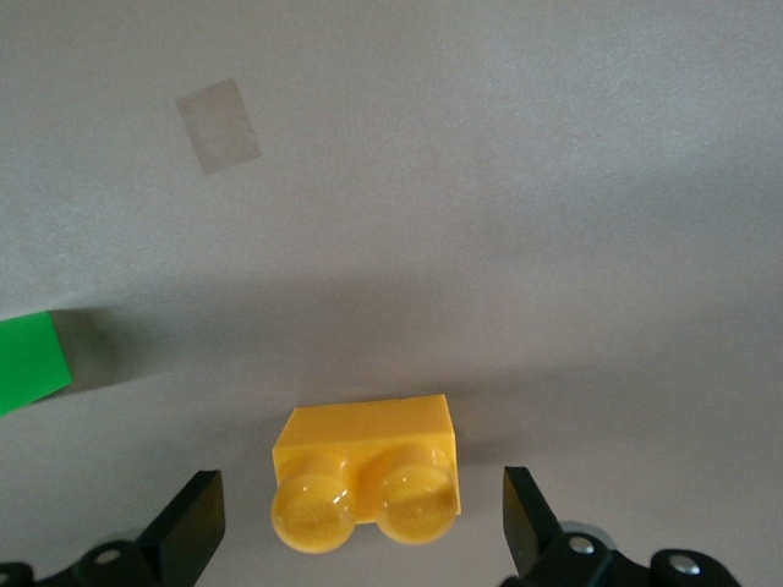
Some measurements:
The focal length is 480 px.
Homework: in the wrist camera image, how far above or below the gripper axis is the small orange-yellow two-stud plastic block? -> Up 0.007 meters
